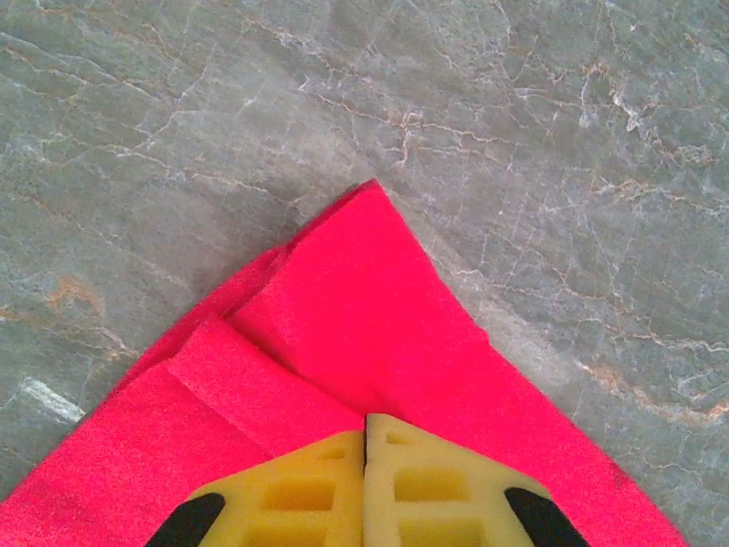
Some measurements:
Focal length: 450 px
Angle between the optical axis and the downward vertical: 15 degrees
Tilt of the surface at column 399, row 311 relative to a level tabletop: 4 degrees
